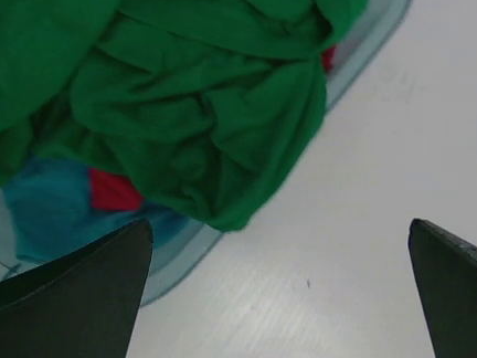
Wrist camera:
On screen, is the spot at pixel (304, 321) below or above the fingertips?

below

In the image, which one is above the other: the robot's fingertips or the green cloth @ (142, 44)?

the green cloth @ (142, 44)

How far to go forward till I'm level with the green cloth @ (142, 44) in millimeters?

approximately 129 millimetres

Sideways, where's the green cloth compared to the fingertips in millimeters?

left 73 millimetres

